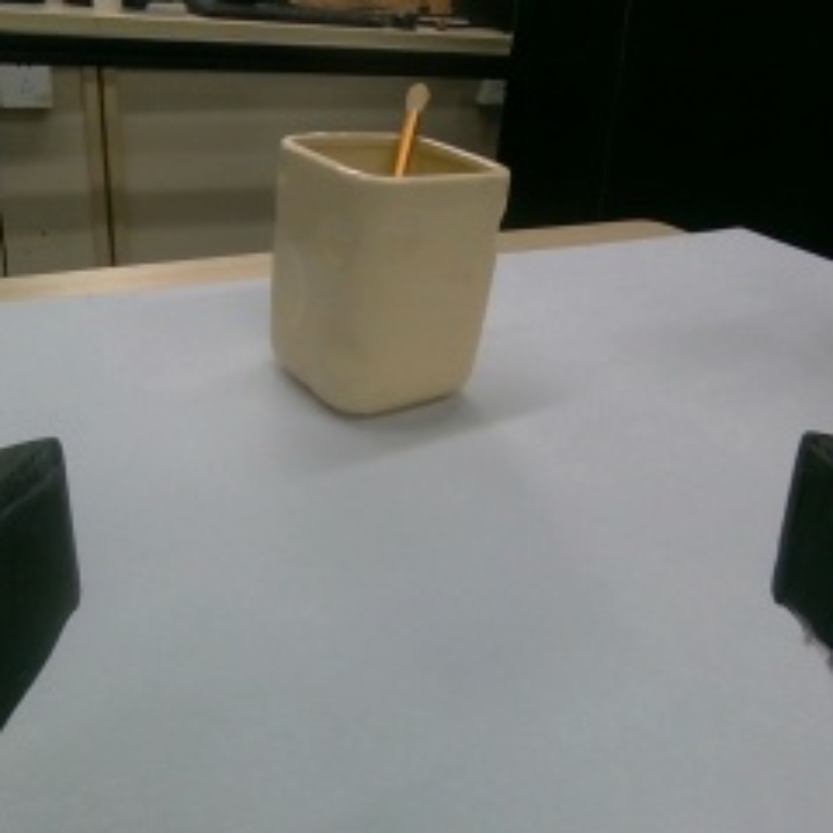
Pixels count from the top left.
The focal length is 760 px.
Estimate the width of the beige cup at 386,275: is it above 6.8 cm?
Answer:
yes
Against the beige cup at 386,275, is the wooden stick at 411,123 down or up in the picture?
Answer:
up
